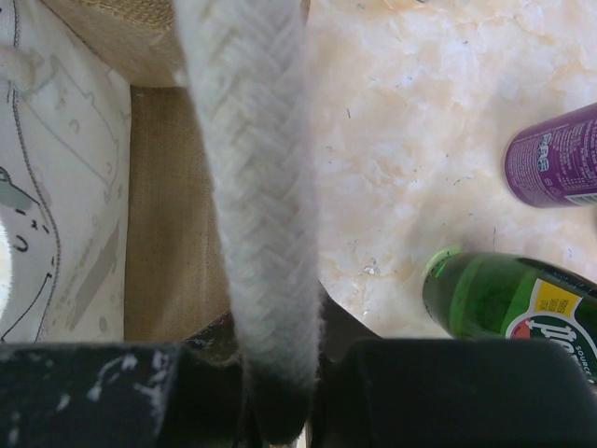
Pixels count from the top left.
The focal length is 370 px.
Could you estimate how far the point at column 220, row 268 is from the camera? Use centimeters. ~26.3 centimeters.
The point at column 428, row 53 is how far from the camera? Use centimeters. ~28.1 centimeters.
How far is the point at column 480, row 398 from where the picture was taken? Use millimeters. ~32 millimeters.
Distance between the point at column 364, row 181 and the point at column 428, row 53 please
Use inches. ~4.4 inches.
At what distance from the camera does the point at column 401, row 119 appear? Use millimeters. ~279 millimeters.
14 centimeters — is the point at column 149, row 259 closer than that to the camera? No.
